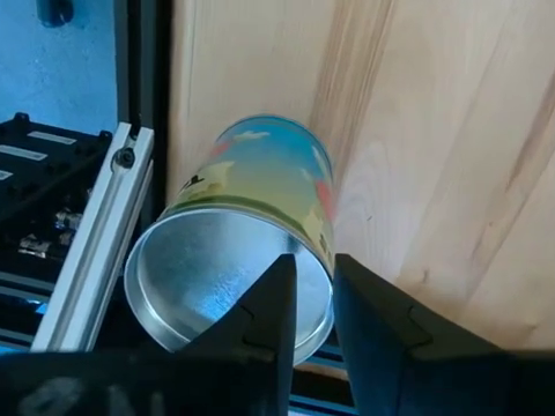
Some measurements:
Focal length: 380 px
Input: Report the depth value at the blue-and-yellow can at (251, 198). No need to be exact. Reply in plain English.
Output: In camera coordinates, the blue-and-yellow can at (251, 198) has a depth of 11 cm.
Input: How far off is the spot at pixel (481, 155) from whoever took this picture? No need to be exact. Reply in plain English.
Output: From the lens, the spot at pixel (481, 155) is about 18 cm away.
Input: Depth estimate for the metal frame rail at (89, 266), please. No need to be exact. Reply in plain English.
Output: The distance from the camera to the metal frame rail at (89, 266) comes out to 18 cm.
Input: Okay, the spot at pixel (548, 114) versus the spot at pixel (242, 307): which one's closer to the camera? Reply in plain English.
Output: When the spot at pixel (548, 114) and the spot at pixel (242, 307) are compared by distance to the camera, the closer is the spot at pixel (242, 307).
